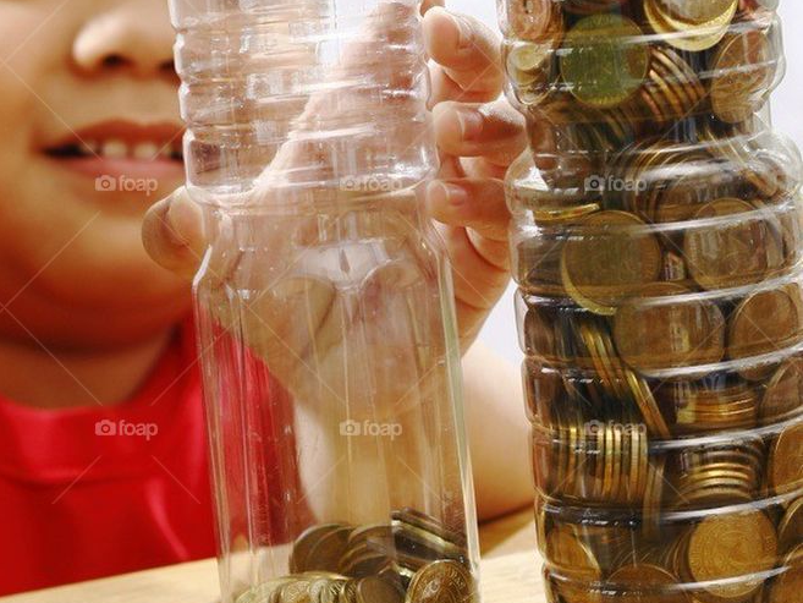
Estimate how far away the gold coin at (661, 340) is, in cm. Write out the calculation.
Opposite edges: (614, 335), (724, 335)
Physical size ≈ 2.1 cm
Apparent size = 724 − 614 = 110 px
Focal length ≈ 3520 px
Depth = focal length × physical size ÷ apparent size = 3520 × 2.1 ÷ 110 = 67.2 cm
